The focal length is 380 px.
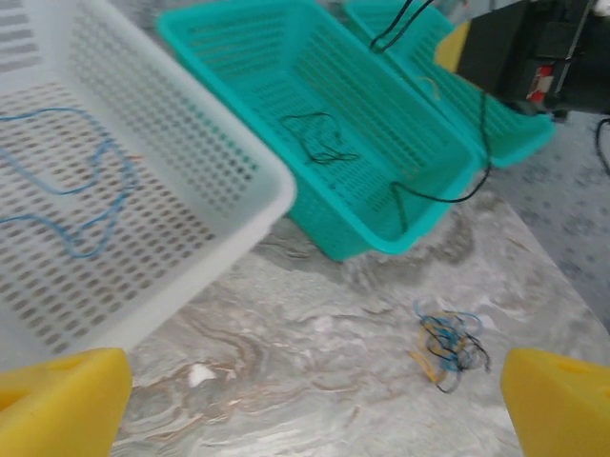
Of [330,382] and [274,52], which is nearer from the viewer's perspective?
[330,382]

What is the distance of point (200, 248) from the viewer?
1.230 feet

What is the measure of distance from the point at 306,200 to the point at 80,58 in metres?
0.286

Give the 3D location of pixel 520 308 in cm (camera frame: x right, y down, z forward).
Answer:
(29.8, 11.3, 52.3)

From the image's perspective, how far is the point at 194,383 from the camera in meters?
0.316

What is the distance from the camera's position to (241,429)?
0.311 meters

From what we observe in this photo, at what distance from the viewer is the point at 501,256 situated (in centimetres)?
56.7

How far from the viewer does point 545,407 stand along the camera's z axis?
78 mm

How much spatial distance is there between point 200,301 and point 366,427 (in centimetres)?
19.8

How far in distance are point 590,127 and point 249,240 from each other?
0.617 metres

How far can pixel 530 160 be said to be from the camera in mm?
683

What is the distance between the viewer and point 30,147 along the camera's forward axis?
0.358 metres

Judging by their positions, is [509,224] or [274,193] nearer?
[274,193]

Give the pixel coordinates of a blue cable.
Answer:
(93, 184)

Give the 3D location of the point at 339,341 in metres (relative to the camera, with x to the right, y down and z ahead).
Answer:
(0.031, 0.117, 0.389)

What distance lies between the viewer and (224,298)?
36.4 centimetres

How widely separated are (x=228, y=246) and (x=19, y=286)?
17.7 centimetres

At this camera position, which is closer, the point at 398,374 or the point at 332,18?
the point at 398,374
